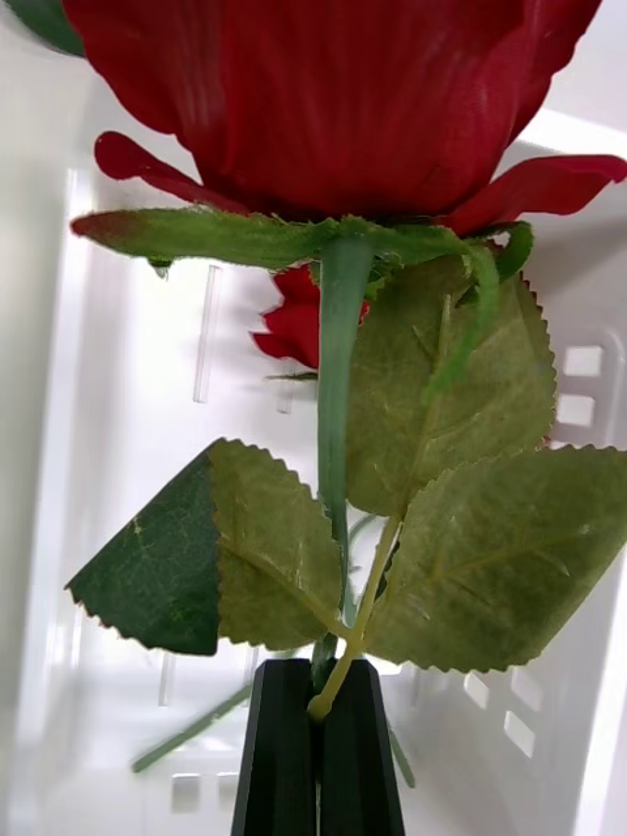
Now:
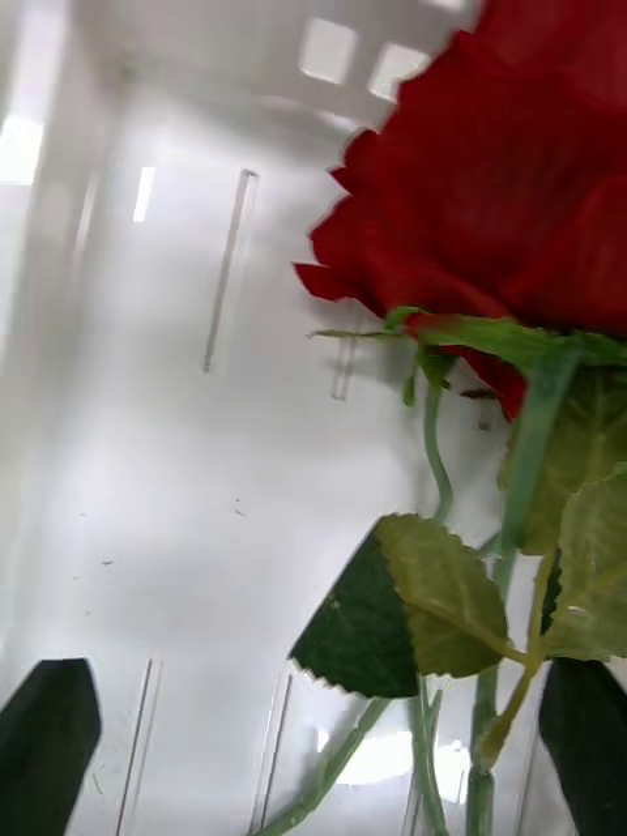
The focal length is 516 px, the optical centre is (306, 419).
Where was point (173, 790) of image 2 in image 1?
[194, 666]
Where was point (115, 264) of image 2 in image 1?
[132, 342]
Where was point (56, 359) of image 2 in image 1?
[100, 407]
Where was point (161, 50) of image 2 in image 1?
[150, 199]
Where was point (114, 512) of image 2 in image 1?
[144, 500]
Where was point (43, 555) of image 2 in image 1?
[103, 529]
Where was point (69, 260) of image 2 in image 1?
[103, 343]
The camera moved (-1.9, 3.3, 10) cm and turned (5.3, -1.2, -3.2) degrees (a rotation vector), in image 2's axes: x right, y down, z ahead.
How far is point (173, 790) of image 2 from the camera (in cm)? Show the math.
Same point in image 1: (194, 666)
Lens distortion: too large to triangulate
Depth ≈ 18.1 cm
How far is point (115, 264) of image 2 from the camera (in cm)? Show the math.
Same point in image 1: (132, 342)
Lens distortion: small
Corrected for the turn = (132, 342) rotated by (-5.3, 1.2, 3.2) degrees = (149, 381)
Disparity in y = 381 - 264 = 117 px
Pixels from centre = 381 - 419 = -38 px
Depth = (focal length · move down - pixels from centre · move ahead) / disparity = (516 · 3.3 - (-38) · 10) / 117 = (1702.8 - (-380)) / 117 = 2082.8 / 117 = 17.8 cm
